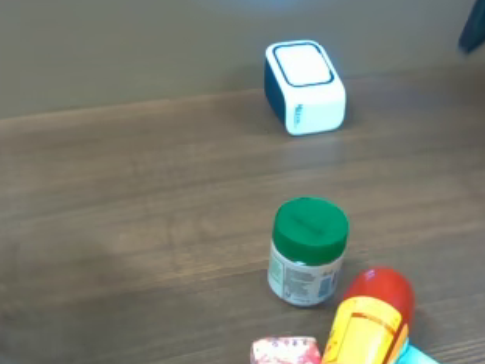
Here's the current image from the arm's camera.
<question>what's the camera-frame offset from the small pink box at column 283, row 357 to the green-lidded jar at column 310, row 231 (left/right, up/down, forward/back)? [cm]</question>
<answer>right by 2.6 / up by 10.3 / forward by 2.7</answer>
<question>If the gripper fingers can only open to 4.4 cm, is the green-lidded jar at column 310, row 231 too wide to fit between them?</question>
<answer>Yes.</answer>
